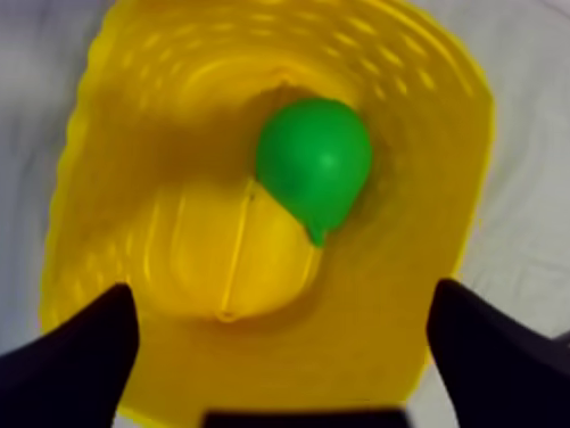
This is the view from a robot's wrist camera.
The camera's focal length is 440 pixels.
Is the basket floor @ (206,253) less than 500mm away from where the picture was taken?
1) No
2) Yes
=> 2) Yes
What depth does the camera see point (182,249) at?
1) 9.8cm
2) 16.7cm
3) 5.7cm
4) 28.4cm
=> 4) 28.4cm
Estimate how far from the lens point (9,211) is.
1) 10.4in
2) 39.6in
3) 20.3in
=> 1) 10.4in
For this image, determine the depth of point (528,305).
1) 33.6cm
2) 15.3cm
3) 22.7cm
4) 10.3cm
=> 1) 33.6cm
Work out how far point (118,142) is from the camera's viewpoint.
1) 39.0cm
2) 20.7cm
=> 2) 20.7cm
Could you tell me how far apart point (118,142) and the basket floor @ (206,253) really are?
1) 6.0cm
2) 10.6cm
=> 2) 10.6cm
